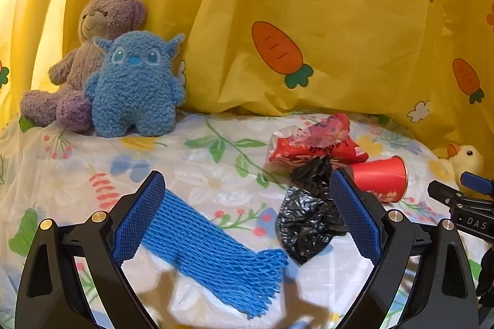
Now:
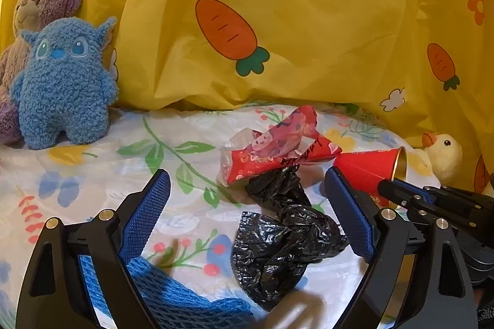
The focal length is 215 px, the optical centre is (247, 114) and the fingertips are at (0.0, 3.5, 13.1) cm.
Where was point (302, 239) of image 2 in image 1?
[331, 208]
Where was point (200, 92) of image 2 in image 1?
[255, 100]
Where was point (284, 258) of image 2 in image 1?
[317, 223]
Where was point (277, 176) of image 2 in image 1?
[315, 164]
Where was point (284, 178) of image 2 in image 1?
[321, 163]
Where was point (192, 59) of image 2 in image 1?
[249, 72]
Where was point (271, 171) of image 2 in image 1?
[311, 160]
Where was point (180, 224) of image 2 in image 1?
[237, 198]
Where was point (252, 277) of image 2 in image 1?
[291, 237]
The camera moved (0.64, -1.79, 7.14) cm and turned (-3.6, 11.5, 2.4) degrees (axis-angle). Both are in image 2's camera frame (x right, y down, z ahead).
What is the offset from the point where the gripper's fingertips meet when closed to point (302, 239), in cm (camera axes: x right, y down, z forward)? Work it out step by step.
In image 1: (331, 208)
Lens distortion: too large to triangulate
Depth by eye ≈ 15.2 cm
Right of the camera ≈ 4.6 cm
Down from the camera ≈ 10.3 cm
Offset = (right, down, depth) - fingertips = (4.6, 10.3, 15.2) - (0.0, 3.5, 13.1) = (4.6, 6.8, 2.1) cm
Would the fingertips close on that exact spot? no
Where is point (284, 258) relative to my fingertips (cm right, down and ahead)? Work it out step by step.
In image 1: (317, 223)
Lens distortion: too large to triangulate
Depth by eye ≈ 14.2 cm
Right of the camera ≈ 3.0 cm
Down from the camera ≈ 11.6 cm
Offset = (right, down, depth) - fingertips = (3.0, 11.6, 14.2) - (0.0, 3.5, 13.1) = (3.0, 8.1, 1.1) cm
Would the fingertips close on that exact spot? no
